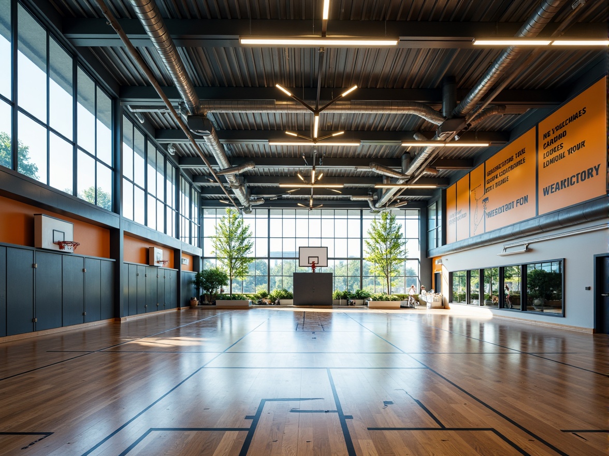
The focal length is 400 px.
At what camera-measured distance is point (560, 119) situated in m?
13.4

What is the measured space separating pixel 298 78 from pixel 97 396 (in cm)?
1034

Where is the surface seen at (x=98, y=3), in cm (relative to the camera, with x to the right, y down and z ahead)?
(-383, -416, 737)

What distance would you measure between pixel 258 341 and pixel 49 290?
6088 mm

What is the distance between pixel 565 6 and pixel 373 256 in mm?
20032

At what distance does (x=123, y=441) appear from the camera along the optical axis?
338 centimetres

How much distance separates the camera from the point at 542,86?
1303 cm

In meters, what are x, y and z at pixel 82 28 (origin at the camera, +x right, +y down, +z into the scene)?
(-5.60, -5.02, 10.00)

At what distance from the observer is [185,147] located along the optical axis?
1973cm

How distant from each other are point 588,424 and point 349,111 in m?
10.4

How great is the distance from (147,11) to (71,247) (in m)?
7.24

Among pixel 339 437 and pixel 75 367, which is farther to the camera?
pixel 75 367

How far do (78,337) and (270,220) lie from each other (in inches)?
838

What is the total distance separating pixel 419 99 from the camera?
1281cm

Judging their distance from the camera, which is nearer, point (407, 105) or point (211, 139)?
point (407, 105)

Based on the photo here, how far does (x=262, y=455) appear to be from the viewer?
3.13 metres

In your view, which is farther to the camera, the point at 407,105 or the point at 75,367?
the point at 407,105

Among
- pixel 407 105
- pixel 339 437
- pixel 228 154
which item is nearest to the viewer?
pixel 339 437

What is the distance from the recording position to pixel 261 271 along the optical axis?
30.7 meters

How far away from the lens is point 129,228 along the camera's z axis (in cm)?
1565

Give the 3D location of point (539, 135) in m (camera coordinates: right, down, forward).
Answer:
(8.71, -3.43, 14.73)

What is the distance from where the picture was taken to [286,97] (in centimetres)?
1262

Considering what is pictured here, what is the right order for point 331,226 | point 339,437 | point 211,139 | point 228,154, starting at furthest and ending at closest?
point 331,226 → point 228,154 → point 211,139 → point 339,437
